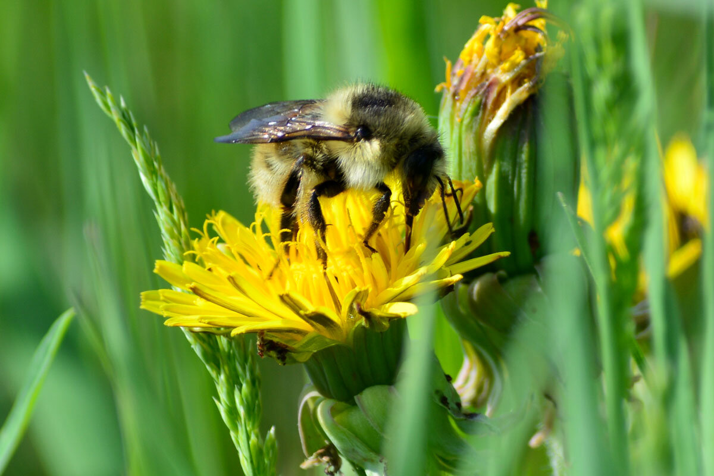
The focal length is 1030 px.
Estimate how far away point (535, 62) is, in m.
0.088
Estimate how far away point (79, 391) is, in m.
0.090
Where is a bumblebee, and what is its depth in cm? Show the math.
Pixel: (341, 154)
Endpoints: (215, 140), (444, 157)
Size in pixels = sqrt((444 - 215)^2 + (157 - 140)^2) = 230 px
True size ≈ 2.0 cm
Distance = focal length * true size / size in pixels = 1030 * 2.0 / 230 = 9.0 cm
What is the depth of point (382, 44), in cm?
11.0
